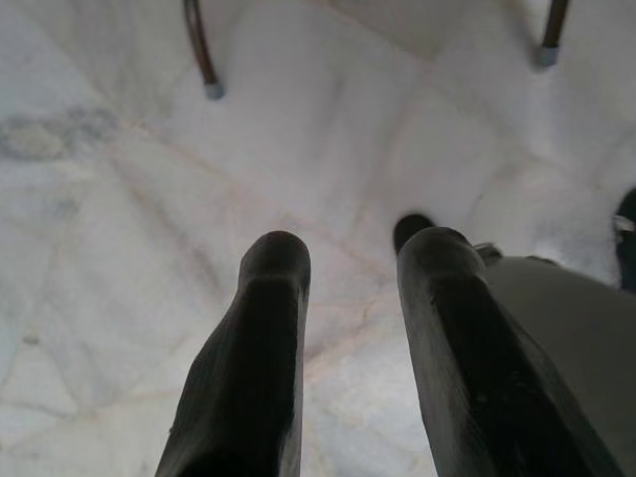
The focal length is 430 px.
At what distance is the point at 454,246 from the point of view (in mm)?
86

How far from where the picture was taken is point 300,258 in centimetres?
9.3

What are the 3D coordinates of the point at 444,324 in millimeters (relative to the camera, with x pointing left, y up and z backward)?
(-20, -13, -67)

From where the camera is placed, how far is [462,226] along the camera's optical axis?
507 mm

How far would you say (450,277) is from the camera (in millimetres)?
75

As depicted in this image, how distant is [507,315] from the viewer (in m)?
0.067

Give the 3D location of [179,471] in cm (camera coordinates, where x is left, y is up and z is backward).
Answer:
(1.8, -3.1, -5.7)

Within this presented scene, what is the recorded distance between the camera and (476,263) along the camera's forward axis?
8.3 cm

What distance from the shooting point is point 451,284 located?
7.3cm

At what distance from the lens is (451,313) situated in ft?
0.220

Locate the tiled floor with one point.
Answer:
[112,194]
